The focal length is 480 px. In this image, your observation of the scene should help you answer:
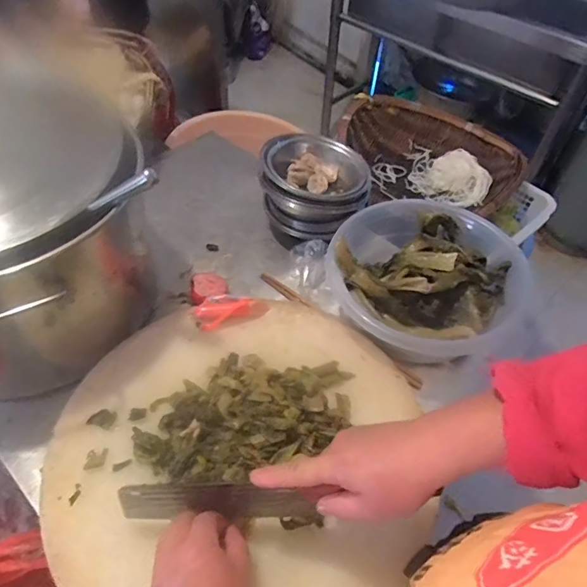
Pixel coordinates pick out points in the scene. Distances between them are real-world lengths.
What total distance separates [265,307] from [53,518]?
330 mm

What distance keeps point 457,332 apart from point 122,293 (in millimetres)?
441

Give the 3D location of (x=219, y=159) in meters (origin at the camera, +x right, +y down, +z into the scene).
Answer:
(-0.145, -0.262, 0.950)

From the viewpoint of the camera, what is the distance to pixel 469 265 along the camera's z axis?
685 millimetres

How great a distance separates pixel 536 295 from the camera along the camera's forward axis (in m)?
1.623

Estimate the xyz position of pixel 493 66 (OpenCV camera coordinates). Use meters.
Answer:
(0.666, -0.757, 1.617)

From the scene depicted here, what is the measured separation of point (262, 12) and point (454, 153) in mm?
2018

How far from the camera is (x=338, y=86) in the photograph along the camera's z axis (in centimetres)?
245.6

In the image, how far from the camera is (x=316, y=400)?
0.539 metres

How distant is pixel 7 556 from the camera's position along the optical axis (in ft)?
2.228

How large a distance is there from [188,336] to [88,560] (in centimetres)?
26.8

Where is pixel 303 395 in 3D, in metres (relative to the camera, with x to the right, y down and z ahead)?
(0.012, 0.114, 0.541)

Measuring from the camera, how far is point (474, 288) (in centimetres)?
67.5

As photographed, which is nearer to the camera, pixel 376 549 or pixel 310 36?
pixel 376 549

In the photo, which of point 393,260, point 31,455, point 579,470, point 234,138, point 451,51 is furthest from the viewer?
point 451,51

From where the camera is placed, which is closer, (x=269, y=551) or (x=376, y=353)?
(x=269, y=551)

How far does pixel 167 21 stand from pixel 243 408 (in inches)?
62.12

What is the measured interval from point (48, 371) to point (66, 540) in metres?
0.205

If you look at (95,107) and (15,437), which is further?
(95,107)

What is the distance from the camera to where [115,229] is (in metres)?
0.579

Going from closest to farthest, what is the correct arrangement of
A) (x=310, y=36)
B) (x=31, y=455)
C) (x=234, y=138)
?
(x=31, y=455)
(x=234, y=138)
(x=310, y=36)

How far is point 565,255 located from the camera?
6.611 ft

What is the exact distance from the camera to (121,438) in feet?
1.725
